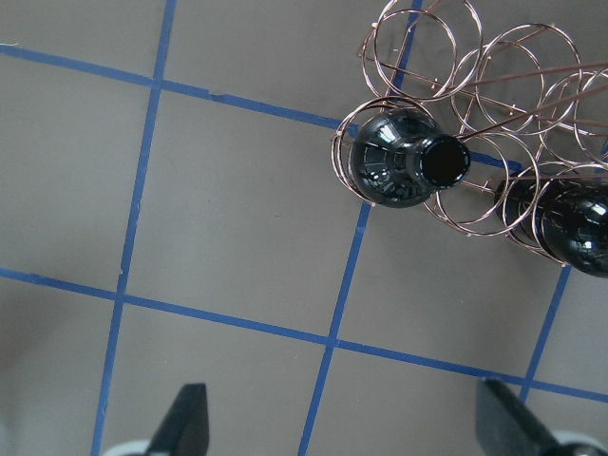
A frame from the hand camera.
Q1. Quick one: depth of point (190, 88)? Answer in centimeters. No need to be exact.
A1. 45 cm.

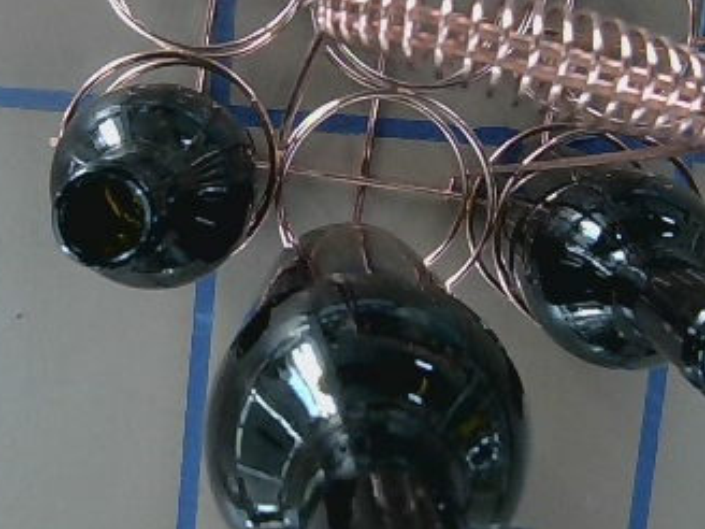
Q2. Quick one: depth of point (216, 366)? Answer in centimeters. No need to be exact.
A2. 51 cm.

